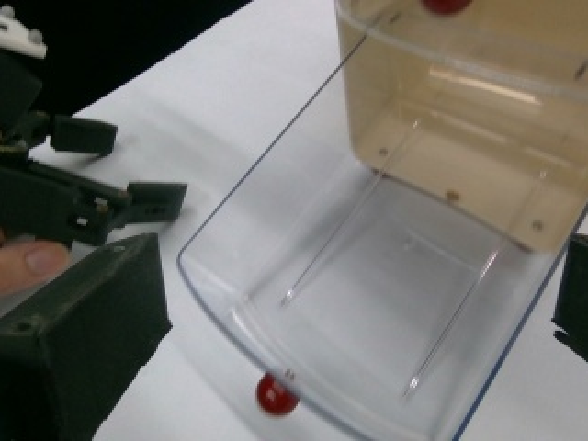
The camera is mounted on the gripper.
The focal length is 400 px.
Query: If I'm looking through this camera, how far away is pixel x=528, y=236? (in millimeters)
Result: That's 190 millimeters.
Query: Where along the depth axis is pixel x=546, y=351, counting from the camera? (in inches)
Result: About 6.8 inches from the camera.
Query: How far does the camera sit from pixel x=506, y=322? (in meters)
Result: Looks like 0.183 meters.
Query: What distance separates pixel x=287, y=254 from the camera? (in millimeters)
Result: Estimated at 231 millimeters.
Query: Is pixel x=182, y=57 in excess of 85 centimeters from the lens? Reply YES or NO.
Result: NO.
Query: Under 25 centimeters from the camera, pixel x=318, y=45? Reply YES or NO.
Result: NO.
